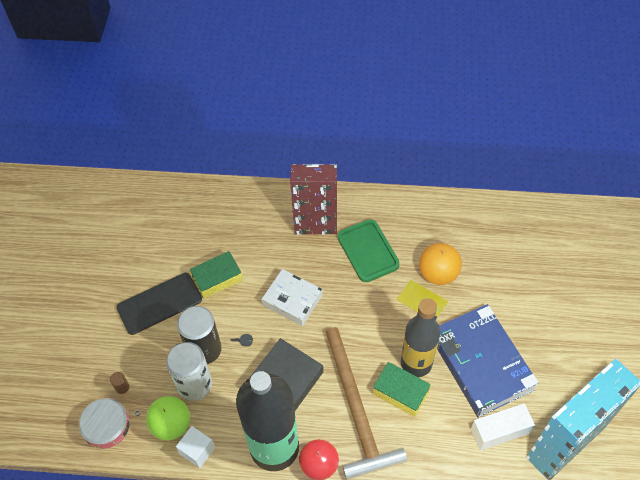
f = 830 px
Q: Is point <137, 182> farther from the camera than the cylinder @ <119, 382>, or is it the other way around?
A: Point <137, 182>
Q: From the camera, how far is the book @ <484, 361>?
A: Roughly 1.52 m
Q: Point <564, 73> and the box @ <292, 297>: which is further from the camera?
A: Point <564, 73>
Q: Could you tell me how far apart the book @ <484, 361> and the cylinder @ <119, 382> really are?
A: Roughly 0.66 m
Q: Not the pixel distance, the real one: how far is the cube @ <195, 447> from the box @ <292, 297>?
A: Roughly 0.34 m
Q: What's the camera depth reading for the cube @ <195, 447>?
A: Roughly 1.43 m
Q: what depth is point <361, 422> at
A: Roughly 1.47 m
